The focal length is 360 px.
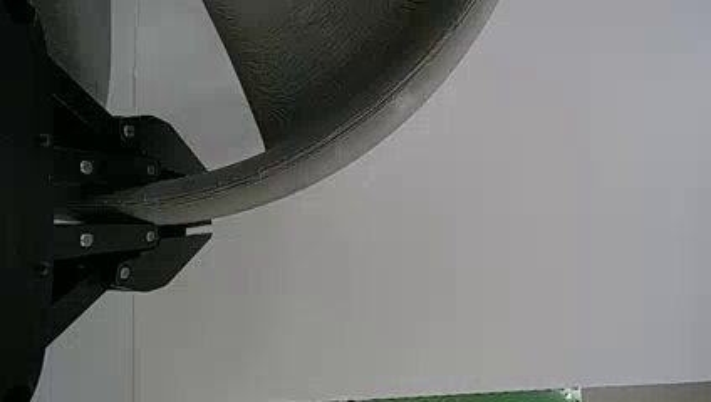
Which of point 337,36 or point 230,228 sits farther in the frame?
point 230,228

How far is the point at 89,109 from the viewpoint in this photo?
0.334 feet

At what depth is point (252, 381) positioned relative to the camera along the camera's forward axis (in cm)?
34.0

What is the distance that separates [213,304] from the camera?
342 millimetres

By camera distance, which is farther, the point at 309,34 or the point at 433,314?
the point at 433,314

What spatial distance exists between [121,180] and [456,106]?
0.321 m

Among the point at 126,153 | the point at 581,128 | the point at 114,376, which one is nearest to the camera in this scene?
the point at 126,153

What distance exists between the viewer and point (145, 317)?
339 millimetres

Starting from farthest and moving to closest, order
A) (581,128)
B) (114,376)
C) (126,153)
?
(581,128) → (114,376) → (126,153)

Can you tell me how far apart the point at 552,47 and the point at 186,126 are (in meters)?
0.375

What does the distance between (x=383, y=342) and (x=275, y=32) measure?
299mm

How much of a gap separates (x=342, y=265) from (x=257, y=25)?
10.09 inches

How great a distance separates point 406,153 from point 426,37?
253 mm

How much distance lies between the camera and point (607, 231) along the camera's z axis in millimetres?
364

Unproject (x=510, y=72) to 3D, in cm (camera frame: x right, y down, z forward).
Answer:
(15.5, -13.4, 36.5)

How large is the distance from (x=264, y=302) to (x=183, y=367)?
0.097 meters

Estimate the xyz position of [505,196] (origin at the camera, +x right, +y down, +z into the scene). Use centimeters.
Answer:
(14.7, -0.8, 35.9)

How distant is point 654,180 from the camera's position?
369 millimetres

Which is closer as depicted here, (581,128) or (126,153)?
(126,153)

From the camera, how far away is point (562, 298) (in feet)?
1.171

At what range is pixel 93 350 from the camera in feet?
1.101

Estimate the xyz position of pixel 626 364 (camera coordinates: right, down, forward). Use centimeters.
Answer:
(26.7, 15.9, 35.6)

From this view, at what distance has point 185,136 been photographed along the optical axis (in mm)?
348
